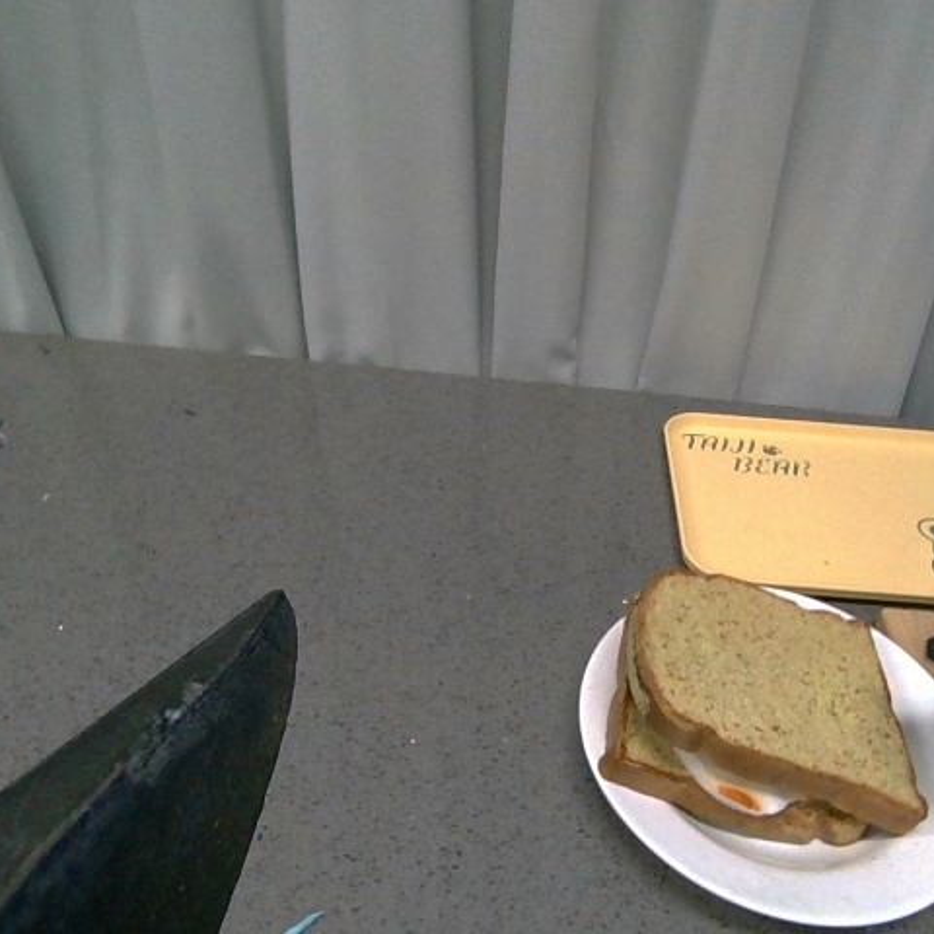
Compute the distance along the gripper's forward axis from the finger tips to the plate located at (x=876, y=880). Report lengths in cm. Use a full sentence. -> The plate located at (x=876, y=880) lies ahead of the gripper tips, along the gripper axis, by 12.5 cm.
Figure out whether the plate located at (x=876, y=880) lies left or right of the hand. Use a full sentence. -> To grasp the plate located at (x=876, y=880), the jaws have to slide right.
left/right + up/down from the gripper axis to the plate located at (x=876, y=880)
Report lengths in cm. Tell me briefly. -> The gripper should go 13.6 cm right and 25.5 cm down.
